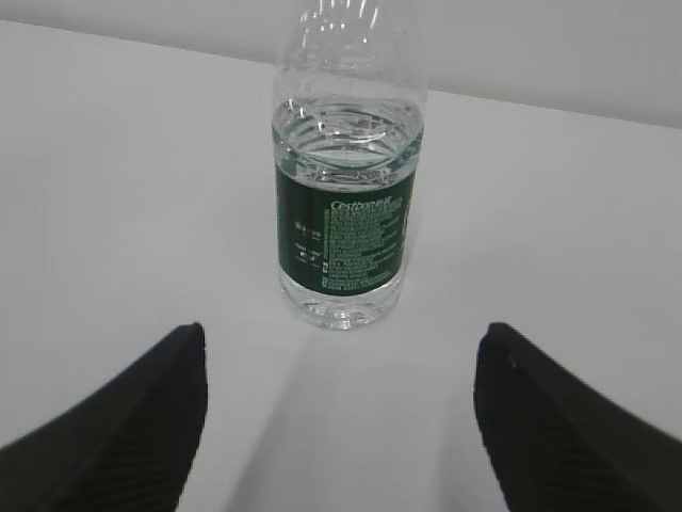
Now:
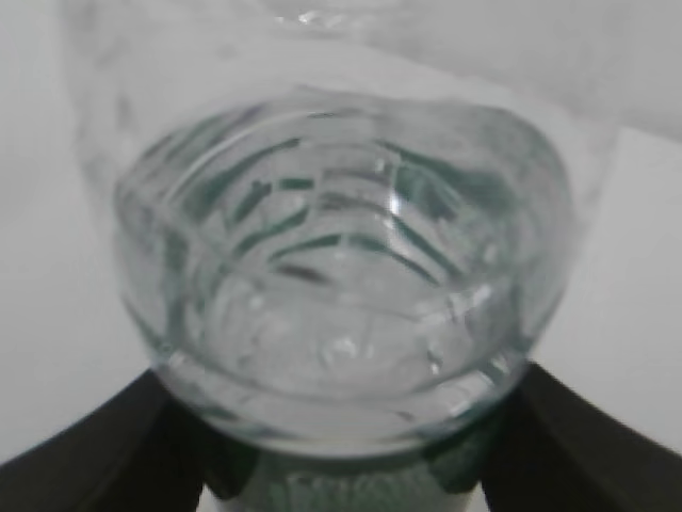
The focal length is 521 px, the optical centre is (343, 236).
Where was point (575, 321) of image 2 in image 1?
[446, 195]
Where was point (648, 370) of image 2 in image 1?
[491, 212]
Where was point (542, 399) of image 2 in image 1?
on the gripper
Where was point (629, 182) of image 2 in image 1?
[475, 120]
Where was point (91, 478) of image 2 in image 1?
on the gripper
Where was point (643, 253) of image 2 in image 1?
[486, 156]
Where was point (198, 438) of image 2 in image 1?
on the gripper
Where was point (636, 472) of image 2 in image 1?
on the gripper
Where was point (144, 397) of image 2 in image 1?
on the gripper
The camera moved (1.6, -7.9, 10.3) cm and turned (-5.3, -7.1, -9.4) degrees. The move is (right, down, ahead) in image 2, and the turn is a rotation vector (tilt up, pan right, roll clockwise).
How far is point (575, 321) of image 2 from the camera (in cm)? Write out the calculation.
Match in image 1: (446, 195)
Lens distortion: small
With the camera's turn undone = (446, 195) rotated by (5.3, 7.1, 9.4) degrees = (526, 168)
Disparity in y = 168 − 321 = -153 px
Pixels from centre = 168 − 236 = -68 px
Depth = (focal length × move down − pixels from centre × move ahead) / disparity = (521 × (-7.9) − (-68) × 10.3) / (-153) = (-4115.9 − (-700.4)) / (-153) = -3415.5 / (-153) = 22.3 cm
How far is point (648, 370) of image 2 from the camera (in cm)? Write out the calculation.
Match in image 1: (491, 212)
Lens distortion: small
With the camera's turn undone = (491, 212) rotated by (5.3, 7.1, 9.4) degrees = (571, 193)
Disparity in y = 193 − 370 = -177 px
Pixels from centre = 193 − 236 = -43 px
Depth = (focal length × move down − pixels from centre × move ahead) / disparity = (521 × (-7.9) − (-43) × 10.3) / (-177) = (-4115.9 − (-442.9)) / (-177) = -3673 / (-177) = 20.8 cm
